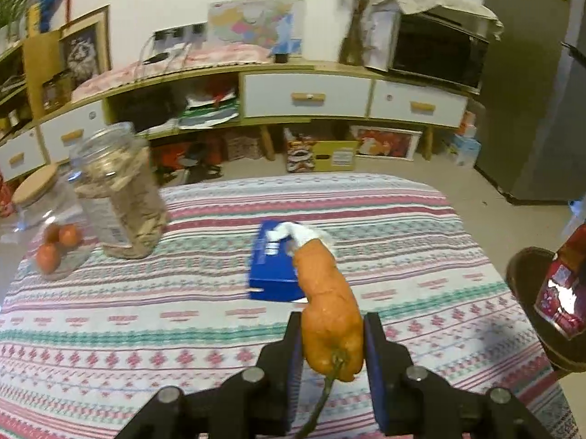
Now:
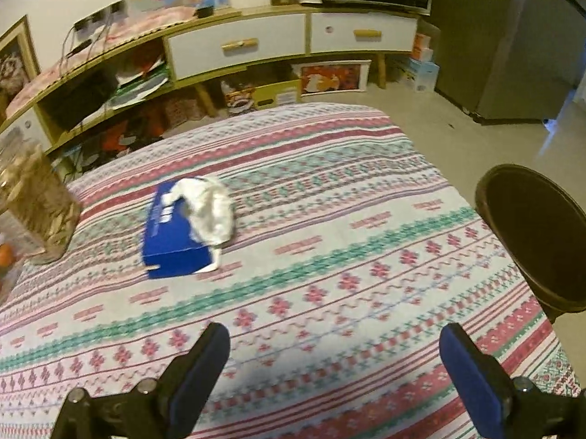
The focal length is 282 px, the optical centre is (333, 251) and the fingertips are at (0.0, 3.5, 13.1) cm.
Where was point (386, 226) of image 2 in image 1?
[443, 289]
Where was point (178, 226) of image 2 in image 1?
[283, 260]
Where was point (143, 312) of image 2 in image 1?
[240, 325]
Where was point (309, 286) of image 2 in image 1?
[387, 326]
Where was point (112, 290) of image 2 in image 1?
[208, 301]
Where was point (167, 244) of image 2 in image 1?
[272, 274]
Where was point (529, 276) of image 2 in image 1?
[541, 338]
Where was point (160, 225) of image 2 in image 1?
[267, 256]
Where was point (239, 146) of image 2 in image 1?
[326, 202]
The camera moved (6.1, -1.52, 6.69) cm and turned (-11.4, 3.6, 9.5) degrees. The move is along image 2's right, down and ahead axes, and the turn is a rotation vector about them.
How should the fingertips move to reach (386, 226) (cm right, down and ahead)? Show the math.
Match in image 1: (443, 289)
Lens distortion: too large to triangulate
Estimated depth ≈ 24.8 cm
Right of the camera = (x - centre x) · depth / focal length = (386 - 333) · 24.8 / 282 = 4.7 cm
Down from the camera = (y - centre y) · depth / focal length = (226 - 251) · 24.8 / 282 = -2.2 cm
Offset = (right, down, depth) - fingertips = (4.7, -2.2, 24.8) - (0.0, 3.5, 13.1) = (4.7, -5.7, 11.7) cm
Between the fingers? no
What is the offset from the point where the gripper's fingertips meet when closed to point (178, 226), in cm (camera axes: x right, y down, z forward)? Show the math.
Match in image 1: (283, 260)
Lens distortion: too large to triangulate
Estimated depth ≈ 21.2 cm
Right of the camera ≈ -13.2 cm
Down from the camera ≈ -2.1 cm
Offset = (right, down, depth) - fingertips = (-13.2, -2.1, 21.2) - (0.0, 3.5, 13.1) = (-13.2, -5.6, 8.1) cm
Between the fingers? no
